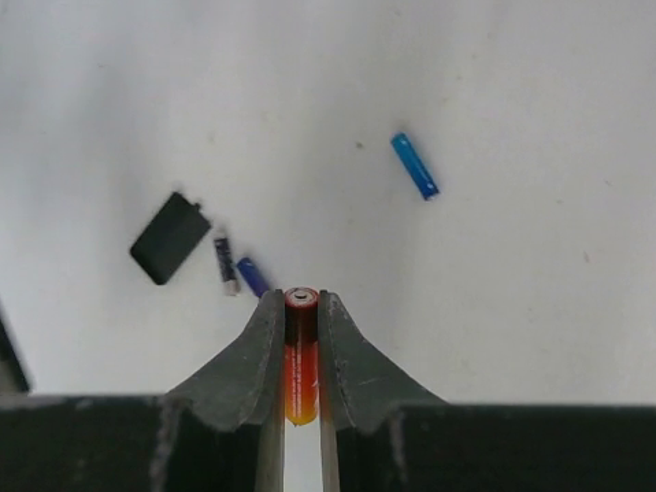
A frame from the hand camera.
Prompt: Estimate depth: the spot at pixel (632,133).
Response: Relative to the camera, the spot at pixel (632,133) sits at a depth of 29.2cm.

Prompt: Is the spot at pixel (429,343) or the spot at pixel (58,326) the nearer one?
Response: The nearer to the camera, of the spot at pixel (429,343) and the spot at pixel (58,326), is the spot at pixel (429,343).

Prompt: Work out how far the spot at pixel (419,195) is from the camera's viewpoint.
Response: The camera sees the spot at pixel (419,195) at a depth of 32.3cm.

